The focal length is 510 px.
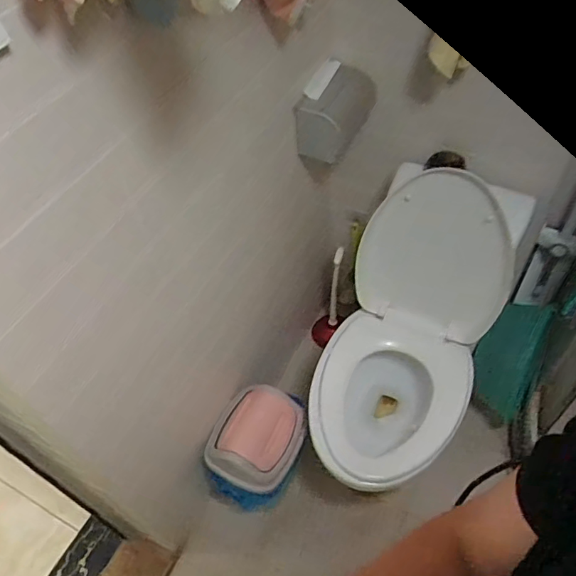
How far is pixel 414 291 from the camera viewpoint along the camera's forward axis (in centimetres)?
146.8

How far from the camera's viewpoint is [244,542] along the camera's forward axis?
1376 mm

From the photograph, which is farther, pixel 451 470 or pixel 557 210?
pixel 451 470

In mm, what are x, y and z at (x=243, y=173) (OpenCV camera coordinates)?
(-121, -313, 1388)

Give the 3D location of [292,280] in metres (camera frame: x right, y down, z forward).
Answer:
(0.015, -0.024, 1.626)

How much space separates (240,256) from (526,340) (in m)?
0.797

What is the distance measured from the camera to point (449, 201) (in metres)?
1.096

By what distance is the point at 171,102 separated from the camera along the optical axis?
103.9cm

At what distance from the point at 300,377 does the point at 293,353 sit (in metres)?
0.094

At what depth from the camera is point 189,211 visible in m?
1.525

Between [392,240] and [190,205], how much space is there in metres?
0.600

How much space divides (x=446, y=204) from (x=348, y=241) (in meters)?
0.531

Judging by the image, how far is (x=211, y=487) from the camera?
1371mm

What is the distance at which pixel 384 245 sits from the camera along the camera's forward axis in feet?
4.164

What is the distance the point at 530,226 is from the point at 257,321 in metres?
0.856

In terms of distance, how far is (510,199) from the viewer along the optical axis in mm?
1149

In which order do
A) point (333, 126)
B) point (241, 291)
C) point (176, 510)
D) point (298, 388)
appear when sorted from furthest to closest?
point (298, 388), point (241, 291), point (176, 510), point (333, 126)

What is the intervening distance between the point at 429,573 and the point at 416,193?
31.62 inches

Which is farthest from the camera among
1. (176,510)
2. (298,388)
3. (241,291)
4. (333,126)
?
(298,388)

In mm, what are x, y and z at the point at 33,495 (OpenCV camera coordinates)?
(-759, 617, 1516)

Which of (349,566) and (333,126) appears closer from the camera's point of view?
(333,126)

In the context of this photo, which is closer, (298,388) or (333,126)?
(333,126)

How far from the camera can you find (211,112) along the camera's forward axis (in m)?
1.128
